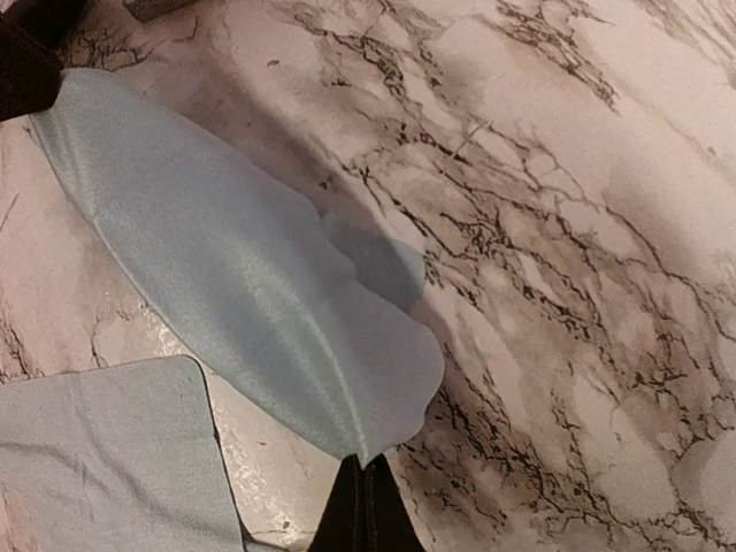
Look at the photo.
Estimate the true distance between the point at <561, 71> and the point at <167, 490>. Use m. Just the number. 0.23
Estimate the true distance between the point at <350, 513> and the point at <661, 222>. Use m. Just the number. 0.15
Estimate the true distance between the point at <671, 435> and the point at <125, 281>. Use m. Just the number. 0.22
